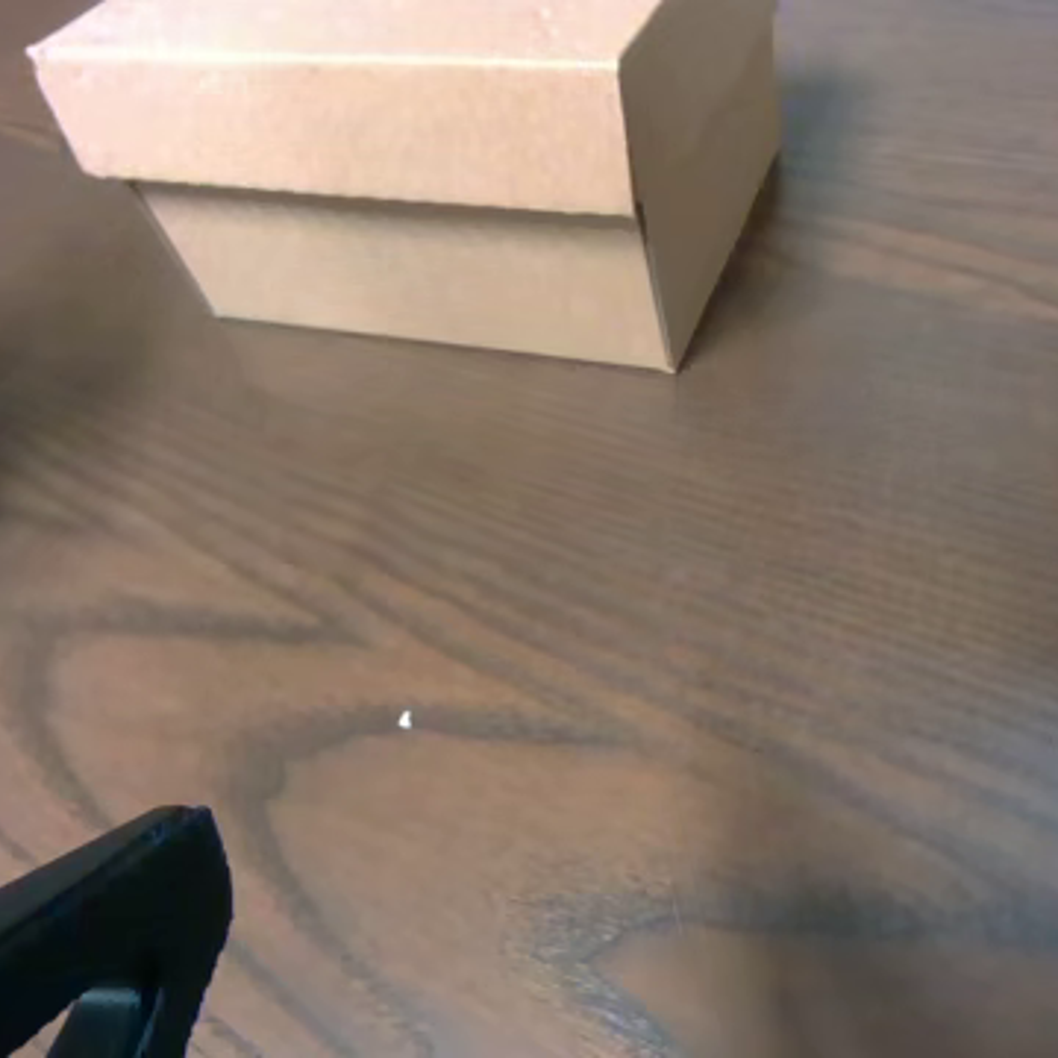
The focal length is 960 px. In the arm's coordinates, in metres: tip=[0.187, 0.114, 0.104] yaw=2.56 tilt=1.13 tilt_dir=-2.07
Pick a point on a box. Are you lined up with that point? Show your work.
Box: pixel (407, 148)
Spot straight below the gripper: below the picture
Gap right in the picture ~ -0.078 m
Gap up in the picture ~ 0.212 m
Picture right, in the arm's axes = (cos(yaw), sin(yaw)) = (cos(2.56), sin(2.56)) = (-0.836, 0.549)
Picture up, in the arm's axes = (-sin(yaw), cos(yaw)) = (-0.549, -0.836)
Move = gap right * picture right + gap up * picture up = -0.078 * (-0.836, 0.549) + 0.212 * (-0.549, -0.836) = (-0.051, -0.220) m
New position = tip + move = (0.187, 0.114) + (-0.051, -0.220) = (0.136, -0.106) m
Distance to move = sqrt((-0.051)**2 + (-0.220)**2) = 0.226 m
Lined up (within 0.02 m)? 0.226 >= 0.02, so no
